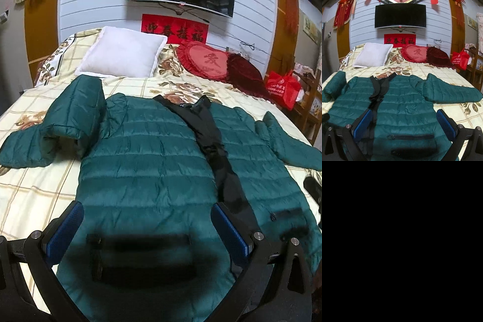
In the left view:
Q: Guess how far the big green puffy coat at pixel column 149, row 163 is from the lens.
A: 23.5 centimetres
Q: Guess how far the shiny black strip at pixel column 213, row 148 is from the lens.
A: 27.7 centimetres
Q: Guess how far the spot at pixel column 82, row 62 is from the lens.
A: 57.8 centimetres
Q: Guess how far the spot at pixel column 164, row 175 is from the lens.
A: 22.3 centimetres
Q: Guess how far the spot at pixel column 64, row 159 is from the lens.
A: 25.3 centimetres
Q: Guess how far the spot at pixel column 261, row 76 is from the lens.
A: 99.1 centimetres
